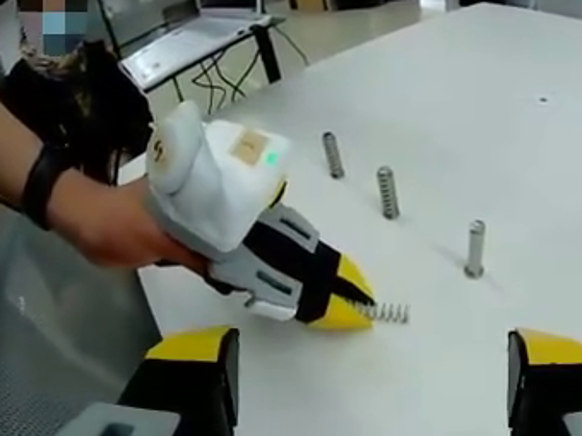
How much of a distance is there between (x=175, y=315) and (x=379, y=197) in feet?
0.811

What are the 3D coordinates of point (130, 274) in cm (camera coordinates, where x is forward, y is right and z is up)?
(41.8, -20.1, -7.3)

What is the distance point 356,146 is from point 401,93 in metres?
0.164

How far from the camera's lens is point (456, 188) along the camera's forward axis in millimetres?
356

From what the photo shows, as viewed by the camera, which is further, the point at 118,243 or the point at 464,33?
the point at 464,33

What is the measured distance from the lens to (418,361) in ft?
0.788

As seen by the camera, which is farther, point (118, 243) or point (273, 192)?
point (118, 243)

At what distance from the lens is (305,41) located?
140.95 inches

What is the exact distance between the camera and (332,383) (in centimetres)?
25.0

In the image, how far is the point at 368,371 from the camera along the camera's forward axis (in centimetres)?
24.8

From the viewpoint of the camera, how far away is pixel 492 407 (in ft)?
0.637

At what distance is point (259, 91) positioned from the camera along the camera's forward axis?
719 mm

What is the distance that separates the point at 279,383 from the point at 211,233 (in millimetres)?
140

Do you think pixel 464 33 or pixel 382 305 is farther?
pixel 464 33

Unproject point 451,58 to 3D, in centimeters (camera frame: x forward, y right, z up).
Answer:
(61.7, 30.9, 31.6)

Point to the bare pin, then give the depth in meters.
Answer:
(473, 248), 0.254 meters

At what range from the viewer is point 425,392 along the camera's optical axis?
0.727 ft

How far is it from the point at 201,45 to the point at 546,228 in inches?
24.07
